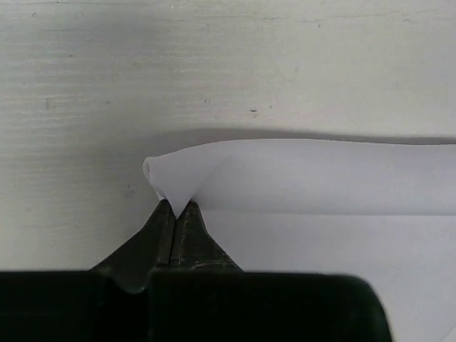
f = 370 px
(1) Am I, at my fingertips, closer than 200 mm to the pinched white t-shirt near [322, 184]?
Solution: Yes.
